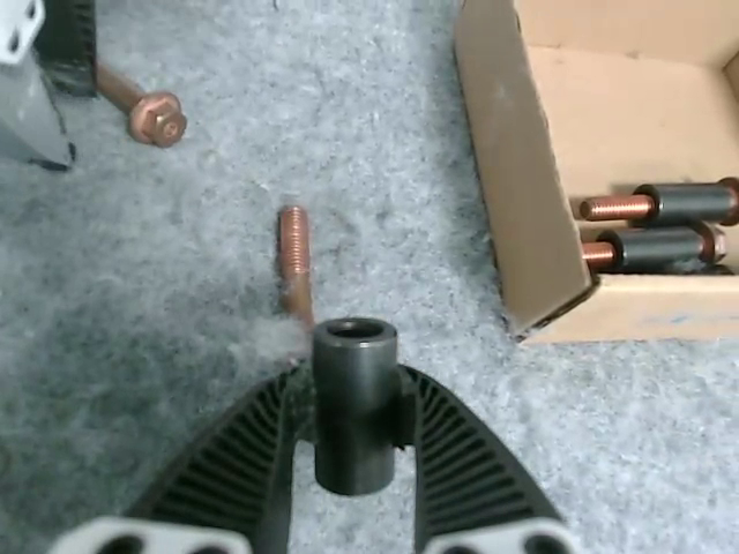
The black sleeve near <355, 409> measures 1.8 cm across.
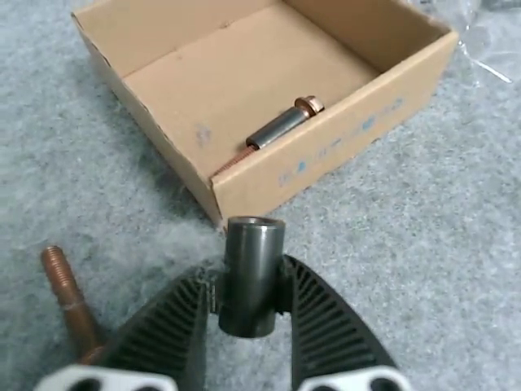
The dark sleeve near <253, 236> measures 1.7 cm across.
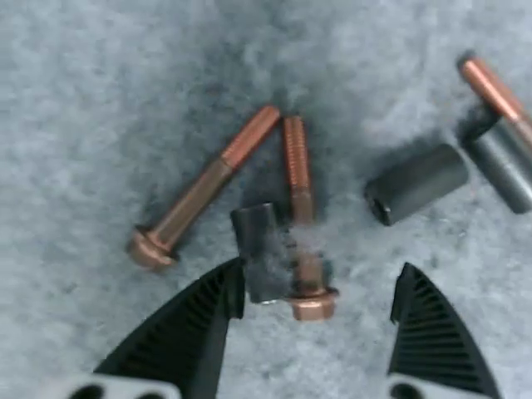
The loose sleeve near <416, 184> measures 1.8 cm across.
